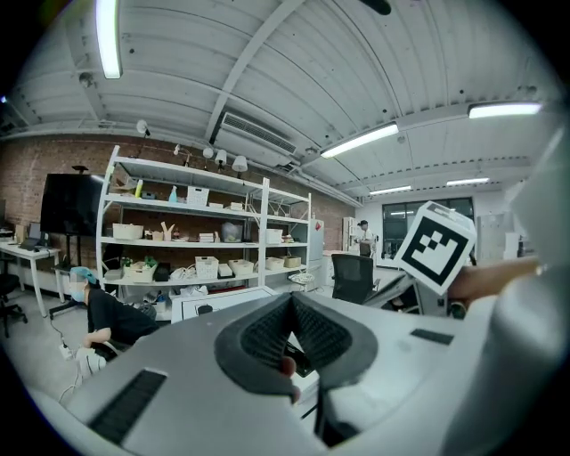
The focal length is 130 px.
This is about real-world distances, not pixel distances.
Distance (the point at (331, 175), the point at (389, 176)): 161 centimetres
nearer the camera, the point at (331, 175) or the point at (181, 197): the point at (181, 197)
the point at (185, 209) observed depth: 150 centimetres
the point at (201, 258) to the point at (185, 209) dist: 69 centimetres
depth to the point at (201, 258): 165 centimetres
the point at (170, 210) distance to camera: 160 centimetres
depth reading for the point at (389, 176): 300 centimetres
